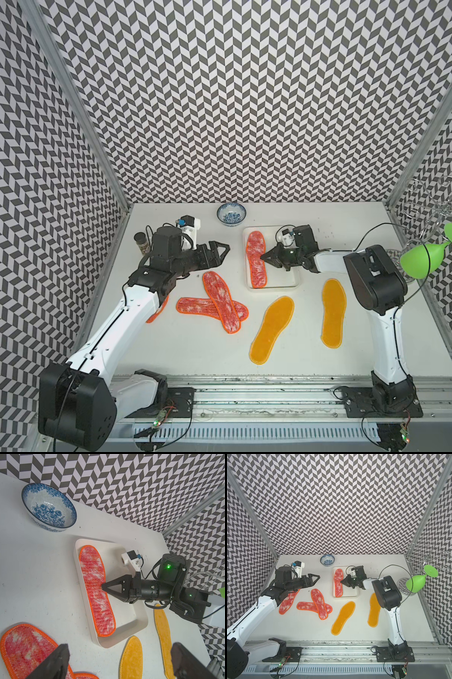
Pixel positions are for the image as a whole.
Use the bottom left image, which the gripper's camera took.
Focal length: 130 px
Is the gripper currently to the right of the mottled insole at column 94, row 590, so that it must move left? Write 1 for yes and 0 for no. 1
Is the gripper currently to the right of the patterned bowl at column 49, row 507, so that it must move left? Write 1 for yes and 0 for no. 1
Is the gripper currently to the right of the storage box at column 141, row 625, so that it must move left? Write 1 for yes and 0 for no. 0
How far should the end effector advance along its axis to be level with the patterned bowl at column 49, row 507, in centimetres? ~34.3 cm.
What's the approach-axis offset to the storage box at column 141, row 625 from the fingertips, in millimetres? ~224 mm.
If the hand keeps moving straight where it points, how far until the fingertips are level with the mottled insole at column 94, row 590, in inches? ~9.2 in.
